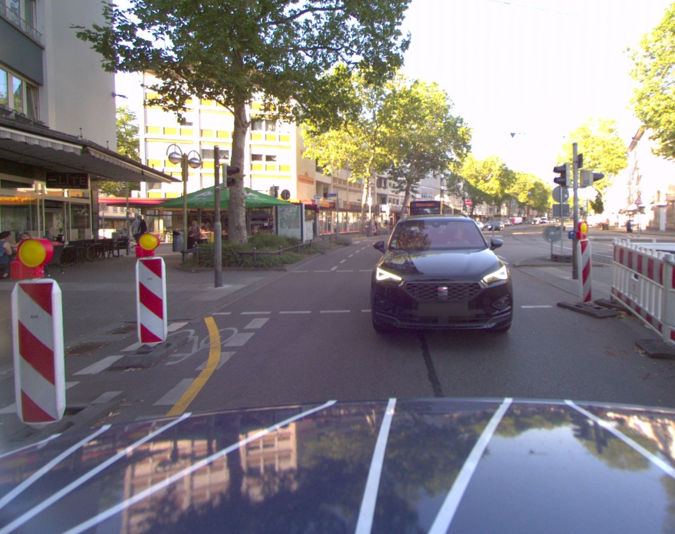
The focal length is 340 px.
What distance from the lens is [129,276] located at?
4489mm

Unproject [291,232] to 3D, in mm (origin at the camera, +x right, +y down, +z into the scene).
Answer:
(-2157, -1770, 17609)

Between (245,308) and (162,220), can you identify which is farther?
(162,220)

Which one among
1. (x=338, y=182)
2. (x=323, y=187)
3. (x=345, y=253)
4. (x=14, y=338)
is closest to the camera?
(x=14, y=338)

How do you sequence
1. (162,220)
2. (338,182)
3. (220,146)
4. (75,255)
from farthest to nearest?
1. (338,182)
2. (162,220)
3. (220,146)
4. (75,255)

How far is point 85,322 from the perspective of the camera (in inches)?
271

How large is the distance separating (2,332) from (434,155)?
4330 centimetres

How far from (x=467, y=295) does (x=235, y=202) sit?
1110 centimetres

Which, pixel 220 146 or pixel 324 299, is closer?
pixel 324 299

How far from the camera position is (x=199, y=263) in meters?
12.0

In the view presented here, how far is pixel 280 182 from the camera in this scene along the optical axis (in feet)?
108

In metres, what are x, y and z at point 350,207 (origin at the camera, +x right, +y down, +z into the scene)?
(1.74, -7.11, 40.42)

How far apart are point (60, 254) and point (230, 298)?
652 centimetres

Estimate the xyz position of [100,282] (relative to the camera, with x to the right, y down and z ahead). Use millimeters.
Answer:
(-6378, 338, 10814)

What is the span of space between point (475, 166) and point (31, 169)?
6989cm

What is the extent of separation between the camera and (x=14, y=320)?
2.81m

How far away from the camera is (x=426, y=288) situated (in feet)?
12.9

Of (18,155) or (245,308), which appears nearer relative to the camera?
(245,308)

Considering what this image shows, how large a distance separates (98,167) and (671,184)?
5365 cm

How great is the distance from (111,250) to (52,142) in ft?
28.1

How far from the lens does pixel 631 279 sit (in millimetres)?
4337

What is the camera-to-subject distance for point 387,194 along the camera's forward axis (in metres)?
57.7

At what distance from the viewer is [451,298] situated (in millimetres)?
3712
